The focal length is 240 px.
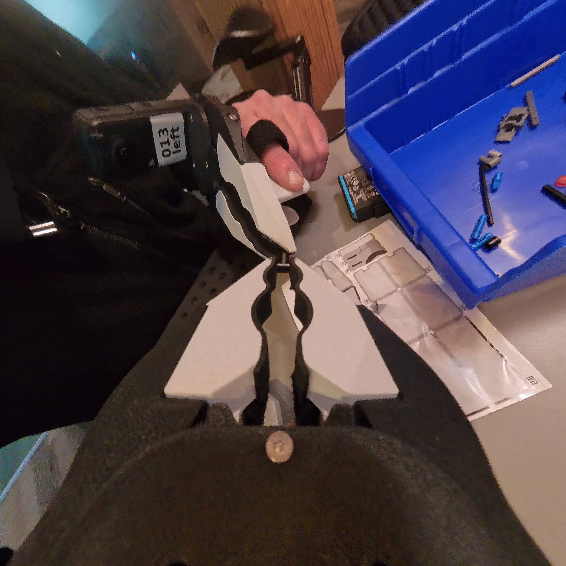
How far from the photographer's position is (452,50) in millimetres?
203

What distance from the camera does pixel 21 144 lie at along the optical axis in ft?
0.690

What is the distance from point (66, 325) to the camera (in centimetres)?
22.3

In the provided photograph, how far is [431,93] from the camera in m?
0.224

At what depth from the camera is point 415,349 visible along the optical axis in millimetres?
182

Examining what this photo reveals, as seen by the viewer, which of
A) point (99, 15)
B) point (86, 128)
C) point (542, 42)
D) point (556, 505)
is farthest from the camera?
point (99, 15)

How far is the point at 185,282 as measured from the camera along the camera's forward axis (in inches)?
12.50

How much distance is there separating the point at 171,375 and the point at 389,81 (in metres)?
0.281

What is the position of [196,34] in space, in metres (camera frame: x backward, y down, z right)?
(-2.127, -2.230, -0.772)

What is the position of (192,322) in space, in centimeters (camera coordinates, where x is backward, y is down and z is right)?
(-8.6, 1.4, -3.3)

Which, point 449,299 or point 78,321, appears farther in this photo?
point 78,321

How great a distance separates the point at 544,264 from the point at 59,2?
3647 millimetres

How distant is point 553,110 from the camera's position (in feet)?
0.673

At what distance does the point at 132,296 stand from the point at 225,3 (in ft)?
1.717

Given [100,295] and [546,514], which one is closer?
[546,514]

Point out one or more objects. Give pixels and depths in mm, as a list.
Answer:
- blue bin (413, 153): 253 mm
- sticker sheet (429, 321): 186 mm
- battery (358, 196): 238 mm

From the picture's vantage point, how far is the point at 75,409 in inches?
9.94

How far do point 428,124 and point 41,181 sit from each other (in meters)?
0.380
